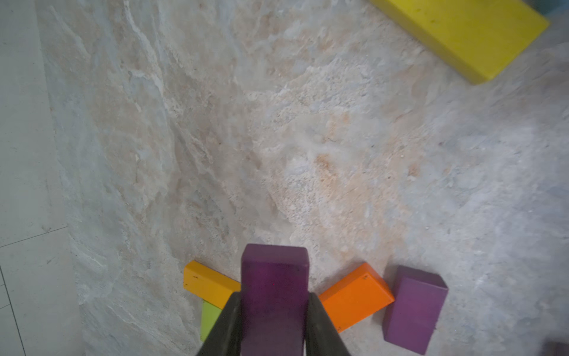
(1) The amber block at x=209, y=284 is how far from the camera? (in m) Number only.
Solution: 0.213
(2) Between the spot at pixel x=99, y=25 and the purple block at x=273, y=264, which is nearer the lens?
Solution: purple block at x=273, y=264
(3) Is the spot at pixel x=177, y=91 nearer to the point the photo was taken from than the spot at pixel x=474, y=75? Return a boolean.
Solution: false
